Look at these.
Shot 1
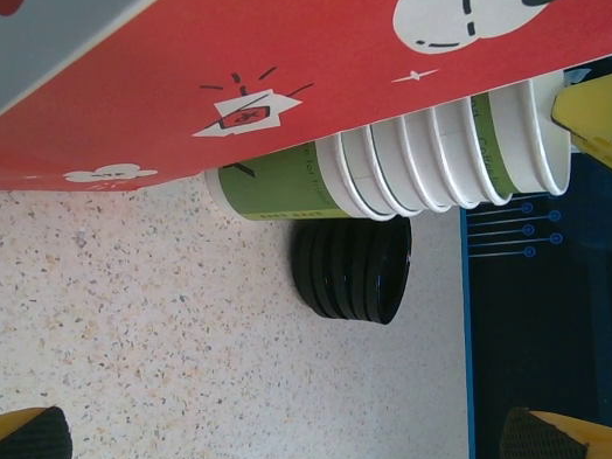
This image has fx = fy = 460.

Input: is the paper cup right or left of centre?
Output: right
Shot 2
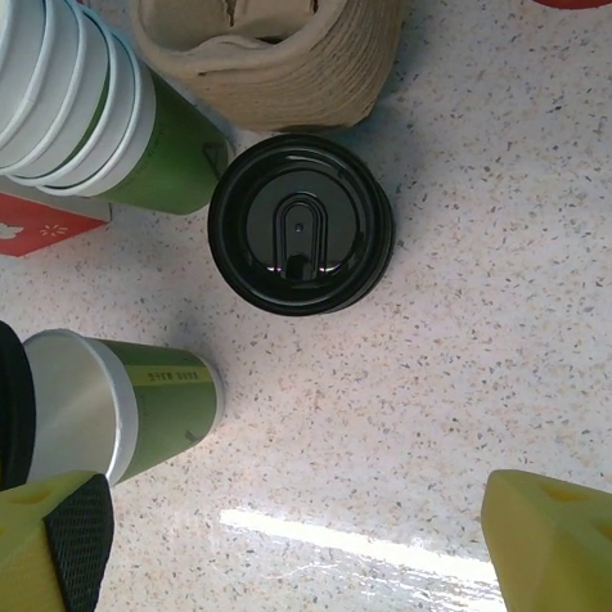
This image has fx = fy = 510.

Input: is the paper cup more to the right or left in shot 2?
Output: left
